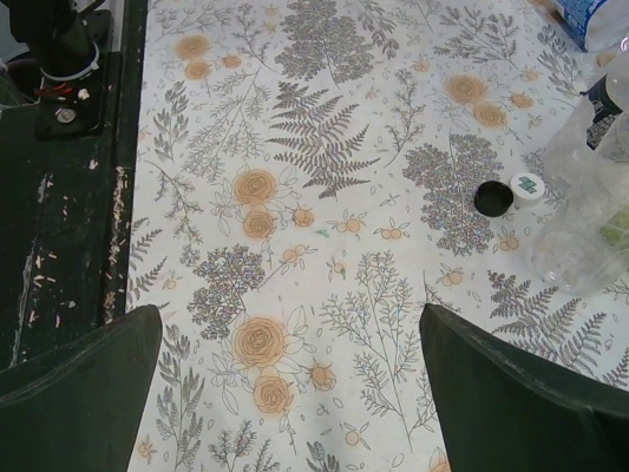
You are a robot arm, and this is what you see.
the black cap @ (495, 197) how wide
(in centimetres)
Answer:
3.0cm
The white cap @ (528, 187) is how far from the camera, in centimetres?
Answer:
39.3cm
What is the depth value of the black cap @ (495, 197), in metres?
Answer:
0.397m
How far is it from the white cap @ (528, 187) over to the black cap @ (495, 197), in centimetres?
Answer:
2.9cm
